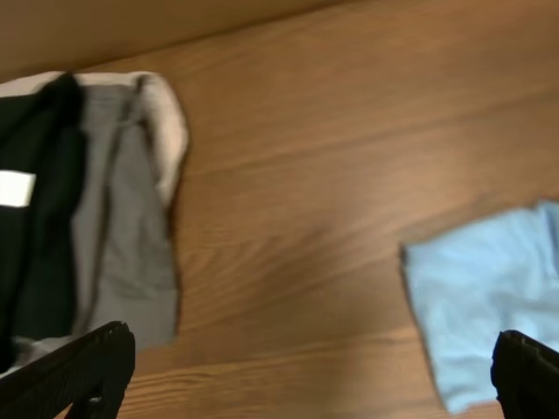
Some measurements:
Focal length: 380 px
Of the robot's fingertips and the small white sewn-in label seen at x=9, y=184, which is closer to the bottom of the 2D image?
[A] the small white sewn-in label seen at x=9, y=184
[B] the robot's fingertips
[B] the robot's fingertips
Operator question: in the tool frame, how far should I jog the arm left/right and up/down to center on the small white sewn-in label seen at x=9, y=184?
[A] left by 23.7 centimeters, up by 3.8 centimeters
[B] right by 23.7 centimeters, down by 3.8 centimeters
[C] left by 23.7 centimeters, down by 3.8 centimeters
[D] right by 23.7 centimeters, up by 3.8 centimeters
[C] left by 23.7 centimeters, down by 3.8 centimeters
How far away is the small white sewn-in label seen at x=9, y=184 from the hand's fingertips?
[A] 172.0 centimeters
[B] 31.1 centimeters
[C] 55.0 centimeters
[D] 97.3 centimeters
[B] 31.1 centimeters
